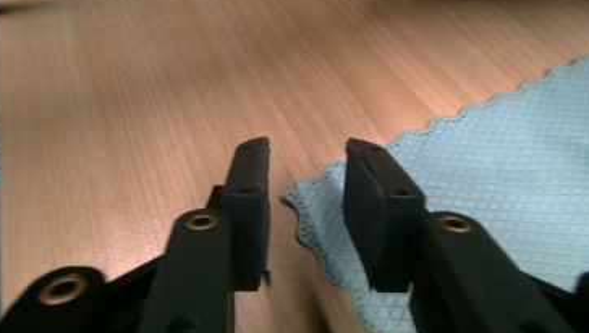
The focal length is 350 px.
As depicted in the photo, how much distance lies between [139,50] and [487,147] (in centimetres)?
14.3

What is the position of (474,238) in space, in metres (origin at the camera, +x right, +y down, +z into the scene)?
(0.033, 0.013, 0.065)

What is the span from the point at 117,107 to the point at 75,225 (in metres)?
0.05

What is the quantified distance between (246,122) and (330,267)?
60 millimetres

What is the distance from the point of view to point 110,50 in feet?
0.49

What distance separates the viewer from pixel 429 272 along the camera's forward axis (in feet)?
0.22

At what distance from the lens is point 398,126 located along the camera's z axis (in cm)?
12.8

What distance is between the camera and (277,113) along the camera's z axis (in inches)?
5.14

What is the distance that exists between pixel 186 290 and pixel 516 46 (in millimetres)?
160

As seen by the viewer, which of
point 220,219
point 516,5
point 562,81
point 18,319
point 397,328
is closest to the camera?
point 18,319

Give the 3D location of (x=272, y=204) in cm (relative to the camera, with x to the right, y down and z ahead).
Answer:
(-0.7, 1.2, 11.3)

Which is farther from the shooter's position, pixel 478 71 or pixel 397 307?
pixel 478 71

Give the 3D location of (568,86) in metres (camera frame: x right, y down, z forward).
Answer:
(0.104, -0.031, 0.137)

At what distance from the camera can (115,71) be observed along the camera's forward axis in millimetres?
142

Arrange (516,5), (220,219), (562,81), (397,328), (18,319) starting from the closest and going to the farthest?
(18,319) < (220,219) < (397,328) < (562,81) < (516,5)

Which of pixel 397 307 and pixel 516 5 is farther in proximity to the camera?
pixel 516 5

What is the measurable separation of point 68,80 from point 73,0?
55 mm

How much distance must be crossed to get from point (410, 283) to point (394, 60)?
0.320ft

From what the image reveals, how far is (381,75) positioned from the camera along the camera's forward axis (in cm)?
14.0

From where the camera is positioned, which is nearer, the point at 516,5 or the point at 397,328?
the point at 397,328

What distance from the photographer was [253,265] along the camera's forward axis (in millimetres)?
75

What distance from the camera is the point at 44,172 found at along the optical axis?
0.391 feet

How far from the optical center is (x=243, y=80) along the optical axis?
13.9cm
